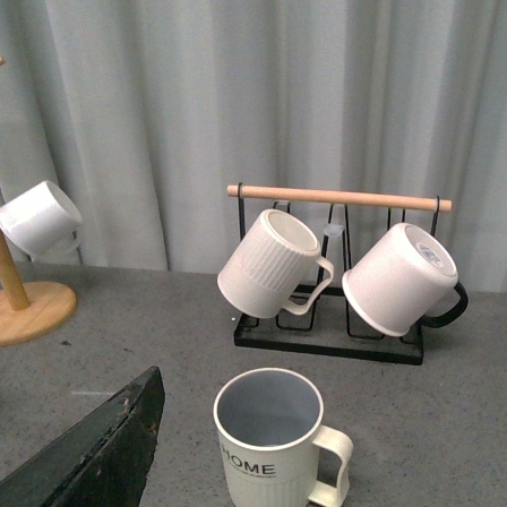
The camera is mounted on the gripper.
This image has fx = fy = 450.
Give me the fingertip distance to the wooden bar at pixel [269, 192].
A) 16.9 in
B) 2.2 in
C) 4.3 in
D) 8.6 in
A) 16.9 in
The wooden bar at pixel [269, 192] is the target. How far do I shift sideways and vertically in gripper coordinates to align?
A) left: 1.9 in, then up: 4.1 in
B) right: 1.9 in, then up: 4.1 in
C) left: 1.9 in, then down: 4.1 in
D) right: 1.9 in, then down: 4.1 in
C) left: 1.9 in, then down: 4.1 in
